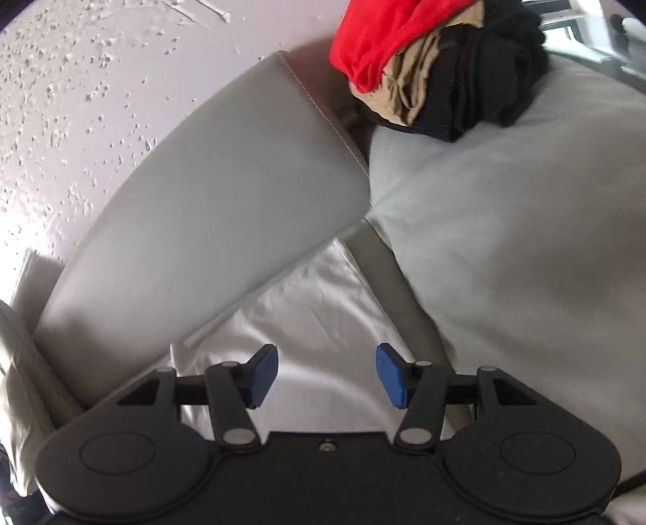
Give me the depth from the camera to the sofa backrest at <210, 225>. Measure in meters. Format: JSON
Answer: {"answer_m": 0.370}
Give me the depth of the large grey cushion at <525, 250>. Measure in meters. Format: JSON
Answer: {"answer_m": 0.151}
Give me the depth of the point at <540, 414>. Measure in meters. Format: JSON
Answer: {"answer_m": 0.055}
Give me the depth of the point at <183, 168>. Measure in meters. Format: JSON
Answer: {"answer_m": 0.346}
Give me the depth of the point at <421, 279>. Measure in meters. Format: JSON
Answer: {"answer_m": 0.238}
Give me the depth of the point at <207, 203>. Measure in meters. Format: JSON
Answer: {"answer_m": 0.360}
